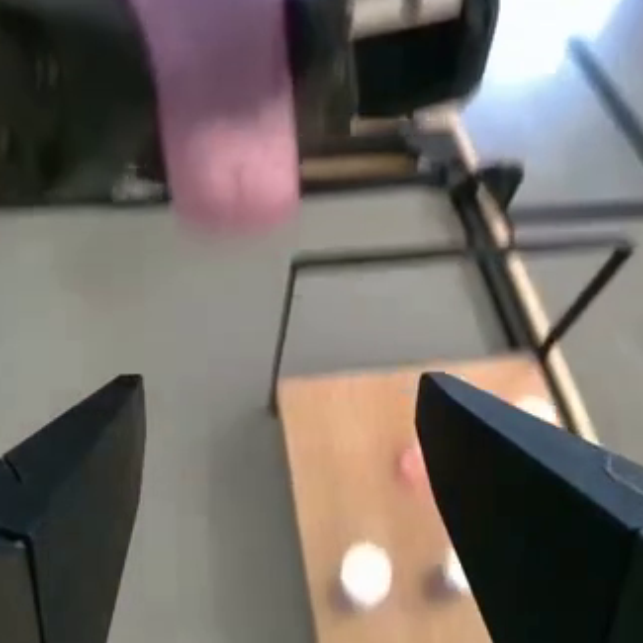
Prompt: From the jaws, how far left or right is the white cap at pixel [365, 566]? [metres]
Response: I'd say 0.057 metres to the right.

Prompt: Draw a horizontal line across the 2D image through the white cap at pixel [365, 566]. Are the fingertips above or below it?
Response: In the 2D image, the fingertips are above the white cap at pixel [365, 566].

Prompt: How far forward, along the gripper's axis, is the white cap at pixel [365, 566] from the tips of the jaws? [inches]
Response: Estimated 6.7 inches.

